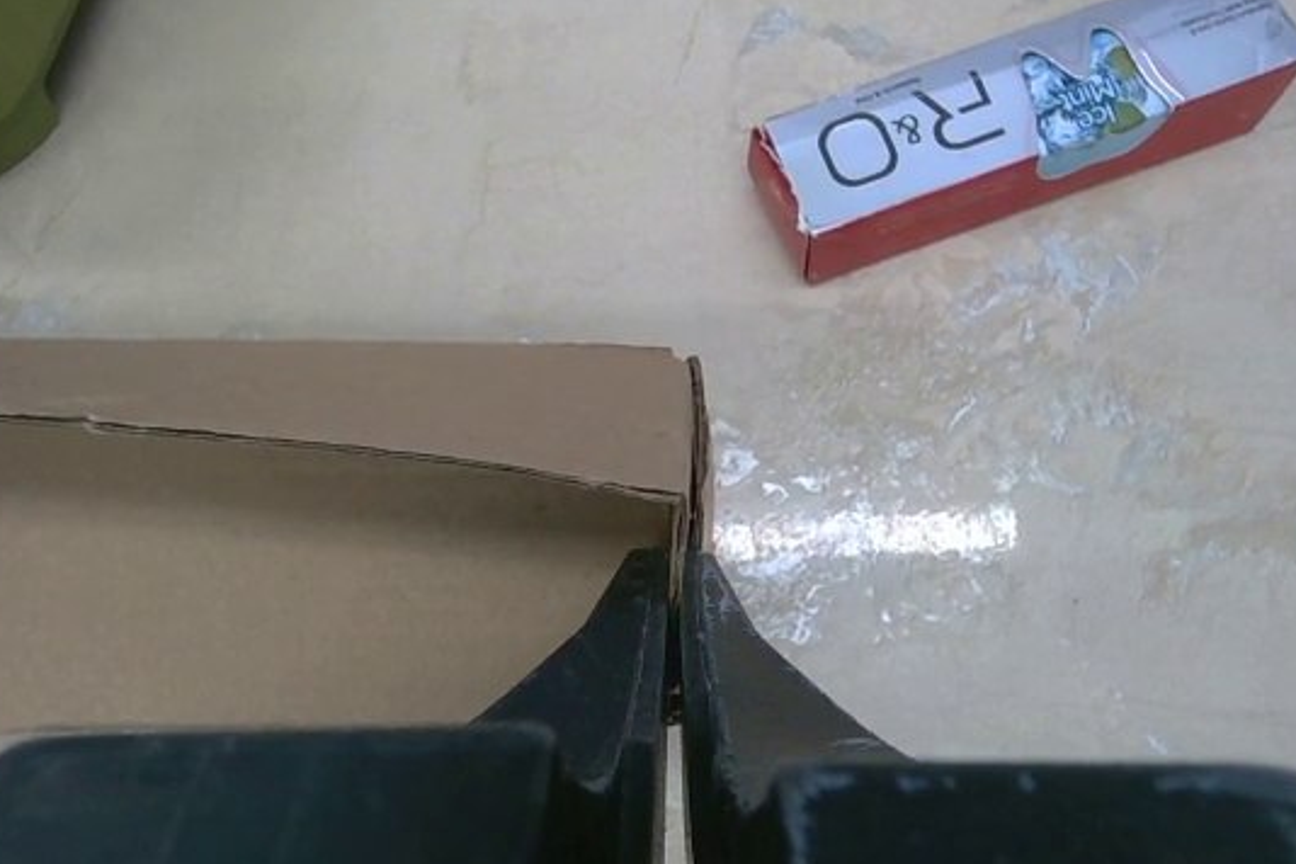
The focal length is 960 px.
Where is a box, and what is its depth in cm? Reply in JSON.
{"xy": [1076, 103], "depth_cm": 32.1}
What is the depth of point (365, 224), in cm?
36.8
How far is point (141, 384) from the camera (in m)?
0.159
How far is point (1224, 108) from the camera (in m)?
0.333
